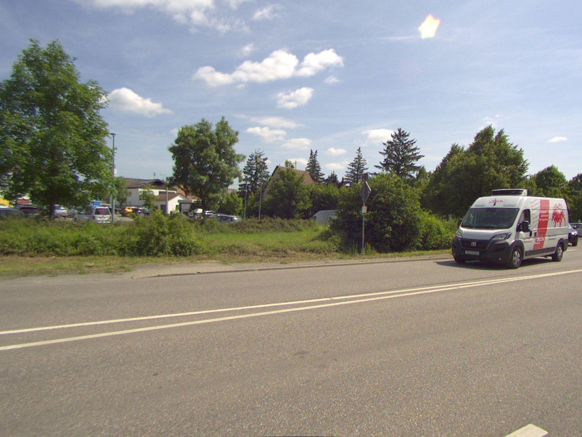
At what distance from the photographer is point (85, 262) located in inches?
405

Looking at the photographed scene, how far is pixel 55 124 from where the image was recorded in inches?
681

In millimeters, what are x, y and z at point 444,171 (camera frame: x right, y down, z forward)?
(14317, -4209, 32930)

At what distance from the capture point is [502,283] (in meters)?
8.24

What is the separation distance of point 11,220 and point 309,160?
194 ft

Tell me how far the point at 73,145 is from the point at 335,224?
1542 centimetres

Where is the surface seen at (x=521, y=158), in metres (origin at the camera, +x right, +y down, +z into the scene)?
(20.60, -5.12, 31.38)

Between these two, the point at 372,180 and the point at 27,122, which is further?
the point at 372,180

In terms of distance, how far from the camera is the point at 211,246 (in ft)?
52.8

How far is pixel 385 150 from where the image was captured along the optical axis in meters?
64.6

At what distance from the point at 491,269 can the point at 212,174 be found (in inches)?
843

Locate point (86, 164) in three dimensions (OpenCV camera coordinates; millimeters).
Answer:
(-9985, -2546, 17816)

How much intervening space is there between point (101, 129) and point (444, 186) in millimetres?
28265

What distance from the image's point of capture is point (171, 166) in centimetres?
2535

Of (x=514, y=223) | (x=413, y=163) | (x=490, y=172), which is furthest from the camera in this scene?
(x=413, y=163)

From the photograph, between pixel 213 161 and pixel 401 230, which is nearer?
pixel 401 230

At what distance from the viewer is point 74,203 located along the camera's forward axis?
67.0 feet

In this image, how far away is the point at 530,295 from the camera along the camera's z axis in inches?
277

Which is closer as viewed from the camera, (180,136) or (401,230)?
(401,230)

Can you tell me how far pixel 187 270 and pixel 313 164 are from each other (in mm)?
65272

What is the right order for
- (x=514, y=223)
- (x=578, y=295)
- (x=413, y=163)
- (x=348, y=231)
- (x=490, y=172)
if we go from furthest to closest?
(x=413, y=163) → (x=490, y=172) → (x=348, y=231) → (x=514, y=223) → (x=578, y=295)

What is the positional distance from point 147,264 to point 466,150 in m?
31.0

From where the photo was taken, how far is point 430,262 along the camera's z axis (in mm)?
12120
